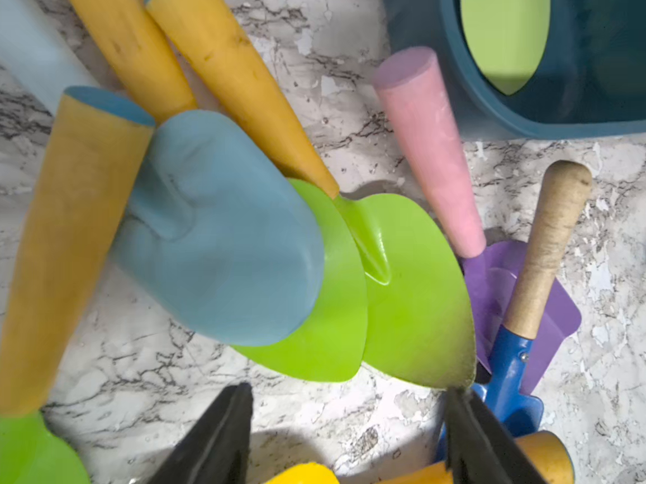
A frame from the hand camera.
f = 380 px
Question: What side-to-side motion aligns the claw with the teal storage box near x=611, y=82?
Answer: Something like 0.159 m to the right.

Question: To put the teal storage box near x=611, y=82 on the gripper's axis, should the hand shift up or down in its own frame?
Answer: Move the gripper up.

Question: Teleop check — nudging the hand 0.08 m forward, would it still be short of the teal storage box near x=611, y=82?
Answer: Yes.

